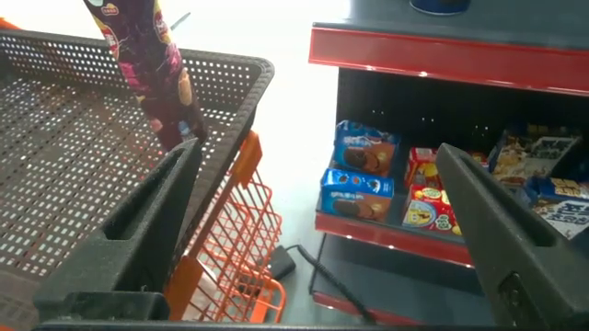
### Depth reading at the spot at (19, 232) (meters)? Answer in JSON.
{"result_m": 0.340}

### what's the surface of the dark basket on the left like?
it's covered in rows of little holes.

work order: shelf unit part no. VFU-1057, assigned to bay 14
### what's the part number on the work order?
VFU-1057

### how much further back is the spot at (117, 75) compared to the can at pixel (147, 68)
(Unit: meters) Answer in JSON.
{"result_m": 0.181}

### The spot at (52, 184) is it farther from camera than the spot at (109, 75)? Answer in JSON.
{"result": false}

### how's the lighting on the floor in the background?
very bright, washed out to white

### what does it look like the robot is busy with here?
handling packaged groceries by a shelf

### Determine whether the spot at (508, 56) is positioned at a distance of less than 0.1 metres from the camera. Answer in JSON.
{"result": false}

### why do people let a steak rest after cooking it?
resting helps the meat hold on to its juices when you cut it.

